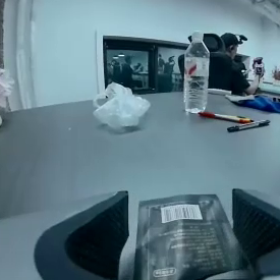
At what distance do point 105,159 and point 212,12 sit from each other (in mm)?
3313

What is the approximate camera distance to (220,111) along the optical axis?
0.404 m

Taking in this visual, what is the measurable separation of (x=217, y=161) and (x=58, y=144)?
0.268 m

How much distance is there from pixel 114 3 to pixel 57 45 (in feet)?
3.165

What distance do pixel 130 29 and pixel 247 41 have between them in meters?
2.759

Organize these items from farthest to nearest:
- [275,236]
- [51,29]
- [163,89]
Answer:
[163,89] > [51,29] > [275,236]

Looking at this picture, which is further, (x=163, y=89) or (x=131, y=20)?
(x=163, y=89)

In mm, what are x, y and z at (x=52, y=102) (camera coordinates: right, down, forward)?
(-1190, -467, 2014)

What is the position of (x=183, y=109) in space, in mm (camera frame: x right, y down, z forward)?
(128, -91, 441)

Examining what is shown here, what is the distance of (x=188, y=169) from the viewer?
0.605 ft

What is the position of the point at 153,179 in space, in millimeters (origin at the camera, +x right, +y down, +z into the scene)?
(14, 46, 177)

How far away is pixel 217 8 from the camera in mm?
2064

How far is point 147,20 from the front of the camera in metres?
1.953

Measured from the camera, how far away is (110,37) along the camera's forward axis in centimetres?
194.7

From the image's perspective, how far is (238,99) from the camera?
492 mm

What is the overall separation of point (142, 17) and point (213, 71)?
5.739ft

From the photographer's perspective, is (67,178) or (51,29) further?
(51,29)

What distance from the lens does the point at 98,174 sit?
0.645 ft

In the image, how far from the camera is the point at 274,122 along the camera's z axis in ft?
0.954

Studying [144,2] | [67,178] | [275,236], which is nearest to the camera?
[275,236]

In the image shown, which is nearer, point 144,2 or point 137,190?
point 137,190

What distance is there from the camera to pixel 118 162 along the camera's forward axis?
0.217 meters

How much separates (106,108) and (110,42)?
2208 mm
